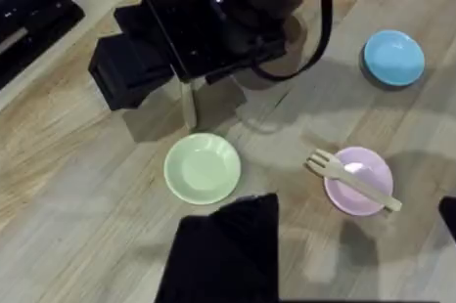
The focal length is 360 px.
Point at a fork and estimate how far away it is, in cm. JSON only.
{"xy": [325, 164], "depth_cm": 38.9}
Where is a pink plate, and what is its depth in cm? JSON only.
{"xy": [364, 162], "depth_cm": 40.7}
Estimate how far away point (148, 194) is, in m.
0.372
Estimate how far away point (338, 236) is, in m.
0.388
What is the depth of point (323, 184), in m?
0.402
